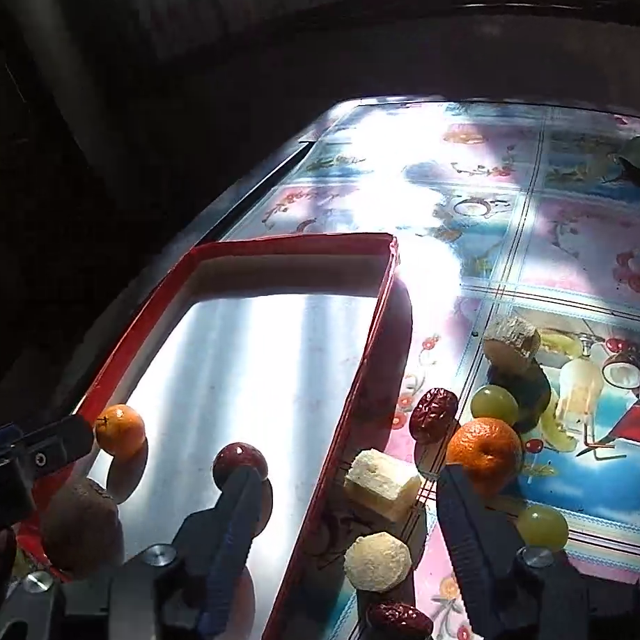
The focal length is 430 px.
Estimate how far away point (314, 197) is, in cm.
43.5
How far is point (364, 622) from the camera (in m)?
0.172
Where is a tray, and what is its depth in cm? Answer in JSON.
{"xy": [275, 344], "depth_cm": 29.9}
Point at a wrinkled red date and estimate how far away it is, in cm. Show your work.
Position in the image: (438, 407)
Opposite edges: (420, 441), (446, 389)
Apparent size = sqrt((446 - 420)^2 + (441 - 389)^2) = 58 px
True size: about 3.0 cm
Depth = focal length * true size / apparent size = 430 * 3.0 / 58 = 22.2 cm
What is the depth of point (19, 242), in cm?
125.0
